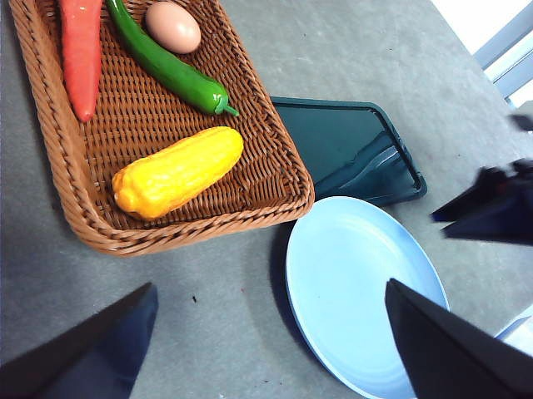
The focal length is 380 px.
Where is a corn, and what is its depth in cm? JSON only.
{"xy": [177, 172], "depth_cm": 27.7}
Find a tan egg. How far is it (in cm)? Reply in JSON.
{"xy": [172, 26], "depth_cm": 38.1}
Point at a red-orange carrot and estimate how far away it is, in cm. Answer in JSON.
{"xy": [82, 49], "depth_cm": 31.0}
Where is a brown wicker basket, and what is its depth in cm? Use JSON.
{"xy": [49, 134], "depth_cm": 23.9}
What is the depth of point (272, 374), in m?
0.300
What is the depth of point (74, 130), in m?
0.280
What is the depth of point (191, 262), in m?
0.314
